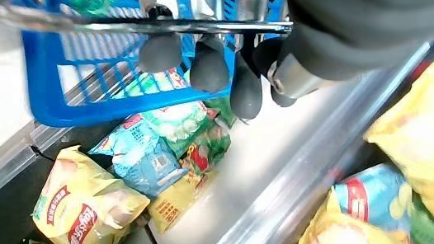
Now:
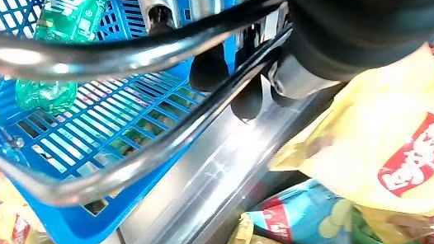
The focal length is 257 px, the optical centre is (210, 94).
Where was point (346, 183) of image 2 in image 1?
[424, 151]
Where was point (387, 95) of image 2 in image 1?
out of view
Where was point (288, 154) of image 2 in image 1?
[379, 128]
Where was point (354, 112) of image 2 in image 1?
[426, 98]
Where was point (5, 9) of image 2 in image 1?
hidden
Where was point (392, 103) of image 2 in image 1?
out of view
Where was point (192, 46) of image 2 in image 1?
moved
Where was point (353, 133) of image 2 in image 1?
[428, 111]
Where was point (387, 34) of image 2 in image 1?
on the gripper
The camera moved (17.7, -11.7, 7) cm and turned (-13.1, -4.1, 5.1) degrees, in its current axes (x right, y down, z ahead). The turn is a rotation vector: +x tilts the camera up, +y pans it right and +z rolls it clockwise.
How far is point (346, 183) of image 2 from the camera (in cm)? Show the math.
Same point in image 1: (424, 151)
Lens distortion: small
Corrected for the turn = (424, 151) rotated by (13.1, 4.1, -5.1) degrees = (455, 72)
Shift in y = 72 - 183 = -111 px
Pixels from centre = 72 - 94 = -22 px
Depth = (focal length * move down - pixels from centre * move ahead) / shift = (257 * (-11.7) - (-22) * 7) / (-111) = (-3006.9 - (-154)) / (-111) = -2852.9 / (-111) = 25.7 cm
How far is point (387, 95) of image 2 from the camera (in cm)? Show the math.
Same point in image 1: out of view, so can't triangulate
Depth by eye: about 24.7 cm
